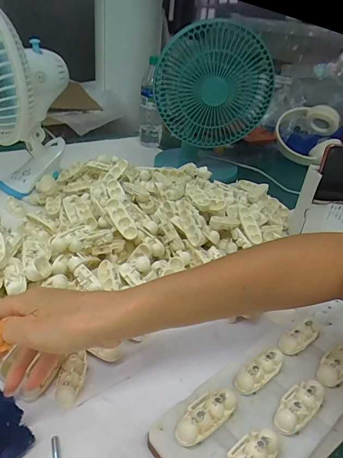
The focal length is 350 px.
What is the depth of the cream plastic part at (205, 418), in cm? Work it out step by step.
Edge pixels: (176, 441), (232, 391)
True span ≈ 6.4 cm
Span in the image = √((232 − 176)² + (441 − 391)²) = 75 px
Distance from the camera = focal length × true span / span in the image = 350 × 6.4 / 75 = 29.9 cm
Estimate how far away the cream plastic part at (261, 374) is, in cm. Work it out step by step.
Edge pixels: (237, 390), (280, 351)
True span ≈ 5.7 cm
Span in the image = √((280 − 237)² + (390 − 351)²) = 58 px
Distance from the camera = focal length × true span / span in the image = 350 × 5.7 / 58 = 34.4 cm
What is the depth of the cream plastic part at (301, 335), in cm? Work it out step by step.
Edge pixels: (282, 352), (316, 324)
True span ≈ 4.8 cm
Span in the image = √((316 − 282)² + (352 − 324)²) = 44 px
Distance from the camera = focal length × true span / span in the image = 350 × 4.8 / 44 = 38.2 cm
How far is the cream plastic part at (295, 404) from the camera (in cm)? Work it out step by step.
Edge pixels: (276, 428), (320, 384)
True span ≈ 5.7 cm
Span in the image = √((320 − 276)² + (428 − 384)²) = 62 px
Distance from the camera = focal length × true span / span in the image = 350 × 5.7 / 62 = 32.2 cm
